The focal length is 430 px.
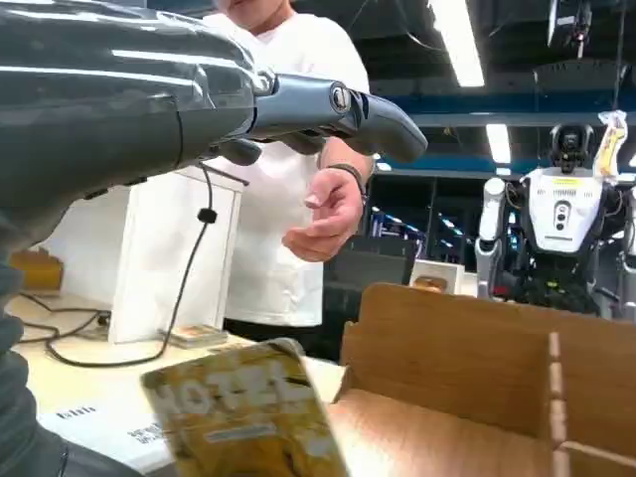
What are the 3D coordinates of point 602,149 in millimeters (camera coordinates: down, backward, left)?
(-372, -1778, -1189)

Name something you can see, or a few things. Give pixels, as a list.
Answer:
- box wall (460, 358)
- golden card (243, 416)
- reader (98, 422)

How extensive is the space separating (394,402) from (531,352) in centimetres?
7.5

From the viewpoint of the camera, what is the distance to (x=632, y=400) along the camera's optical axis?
19.1cm

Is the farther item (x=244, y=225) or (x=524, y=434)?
(x=244, y=225)

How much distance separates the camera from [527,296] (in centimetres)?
190.1

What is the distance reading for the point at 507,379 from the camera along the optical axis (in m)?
0.211

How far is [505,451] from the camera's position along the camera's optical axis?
0.195m

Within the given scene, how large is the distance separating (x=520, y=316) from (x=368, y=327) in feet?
0.257

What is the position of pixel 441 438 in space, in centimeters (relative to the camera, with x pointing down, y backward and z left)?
(9.5, -20.1, -5.9)

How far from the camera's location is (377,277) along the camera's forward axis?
5.038 ft

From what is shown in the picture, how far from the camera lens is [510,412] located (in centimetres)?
21.1

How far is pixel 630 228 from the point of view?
173.0 cm

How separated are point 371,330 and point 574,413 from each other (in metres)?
0.104

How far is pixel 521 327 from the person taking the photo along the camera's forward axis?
209mm

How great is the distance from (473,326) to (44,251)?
3.118 ft
